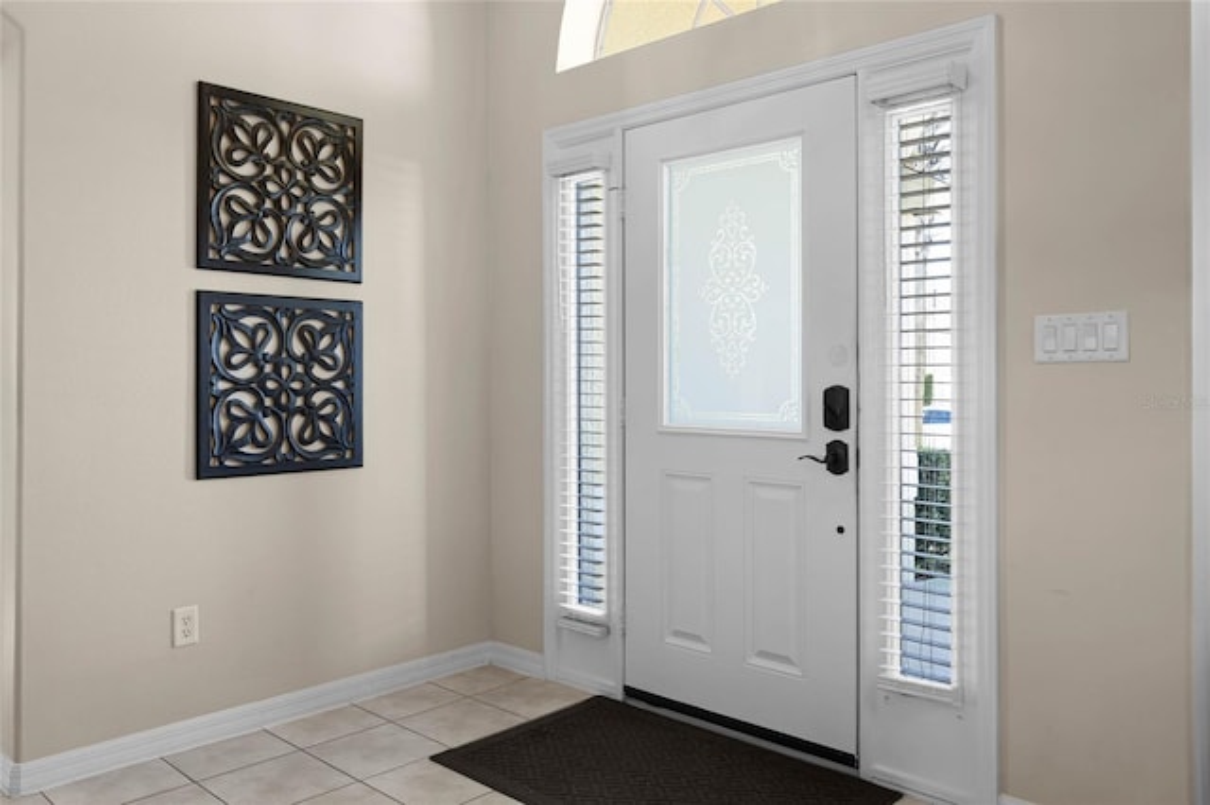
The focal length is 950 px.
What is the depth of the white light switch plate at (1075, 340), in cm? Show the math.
Edges: (1033, 338), (1128, 336)
Physical size ~ 22.7 cm
Apparent size = sqrt((1128 - 1033)**2 + (338 - 336)**2) = 95 px
Distance from the camera = focal length * physical size / apparent size = 950 * 22.7 / 95 = 227.0 cm
